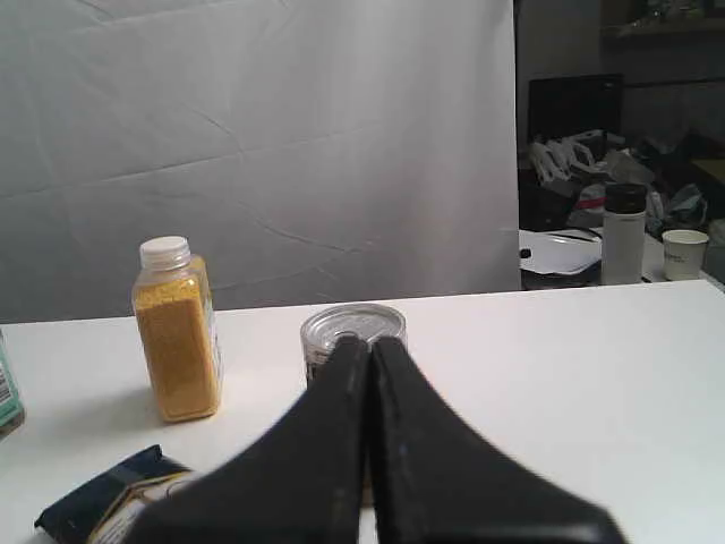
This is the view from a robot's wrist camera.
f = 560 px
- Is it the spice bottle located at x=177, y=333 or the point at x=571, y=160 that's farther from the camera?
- The point at x=571, y=160.
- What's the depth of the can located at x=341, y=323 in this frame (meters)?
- 0.405 m.
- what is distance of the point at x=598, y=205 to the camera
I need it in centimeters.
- 279.6 cm.
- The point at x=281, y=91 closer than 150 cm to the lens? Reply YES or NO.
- YES.
